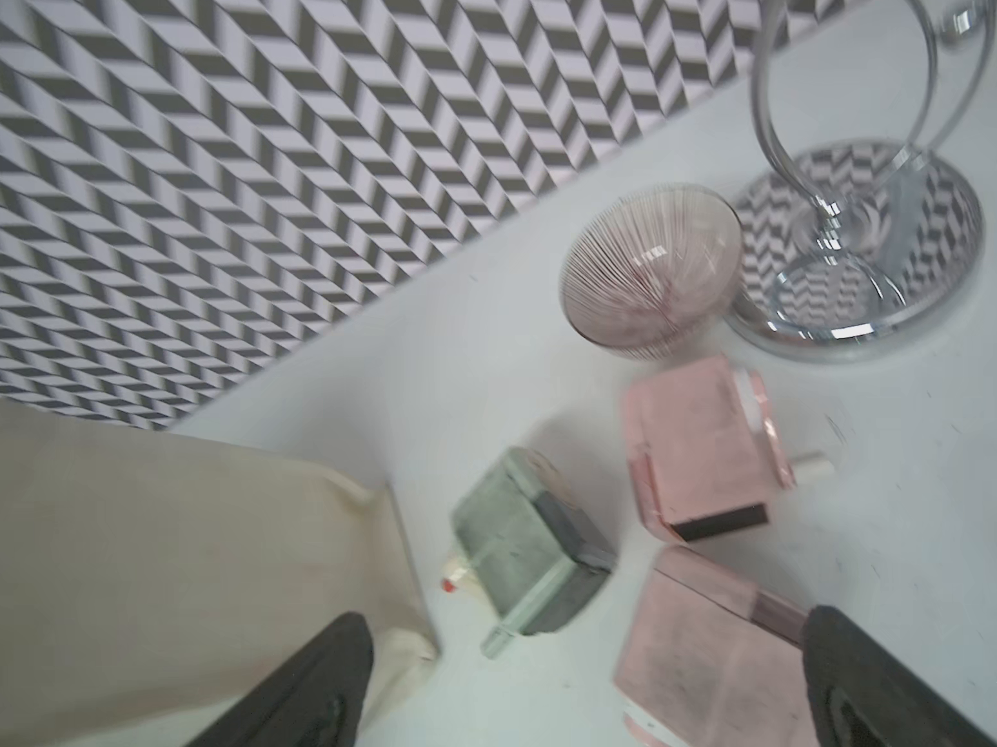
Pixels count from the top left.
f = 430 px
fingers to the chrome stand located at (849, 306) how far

251 mm

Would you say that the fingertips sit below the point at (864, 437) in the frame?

yes

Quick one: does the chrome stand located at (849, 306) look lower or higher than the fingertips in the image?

higher

